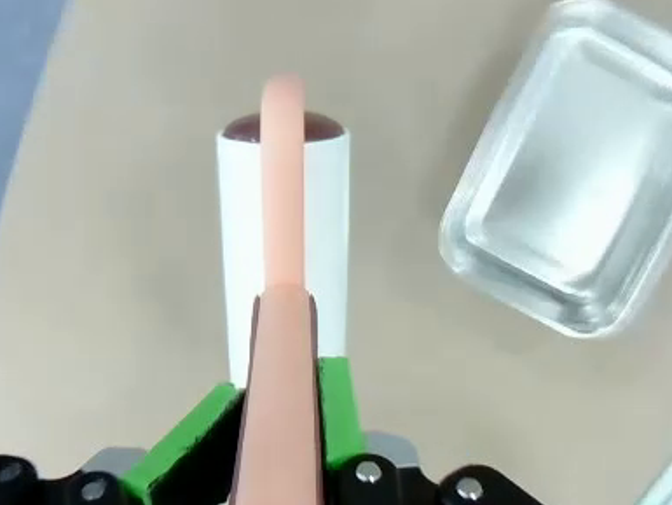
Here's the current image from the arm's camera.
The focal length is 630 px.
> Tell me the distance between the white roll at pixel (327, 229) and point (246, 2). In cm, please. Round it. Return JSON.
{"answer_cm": 30}
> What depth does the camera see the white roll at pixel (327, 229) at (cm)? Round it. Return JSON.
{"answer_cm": 20}
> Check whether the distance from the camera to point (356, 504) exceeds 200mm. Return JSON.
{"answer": false}
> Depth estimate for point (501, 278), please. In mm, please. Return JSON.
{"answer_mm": 394}
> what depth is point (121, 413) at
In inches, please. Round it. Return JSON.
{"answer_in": 21}
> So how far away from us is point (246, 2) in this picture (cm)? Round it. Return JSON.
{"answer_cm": 43}
